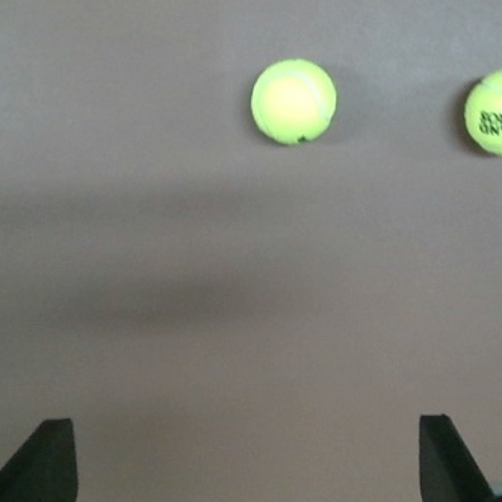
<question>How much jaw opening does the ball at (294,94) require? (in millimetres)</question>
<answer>Just about 65 mm.</answer>
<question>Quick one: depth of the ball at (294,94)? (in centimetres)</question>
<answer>The ball at (294,94) sits about 44.0 cm away.</answer>
